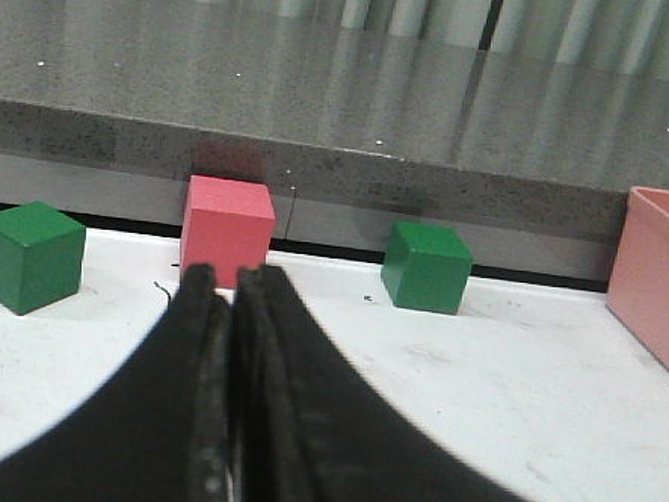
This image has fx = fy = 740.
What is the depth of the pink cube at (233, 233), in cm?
51.3
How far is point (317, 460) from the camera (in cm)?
6.6
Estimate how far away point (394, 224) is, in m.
0.579
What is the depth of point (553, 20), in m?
1.237
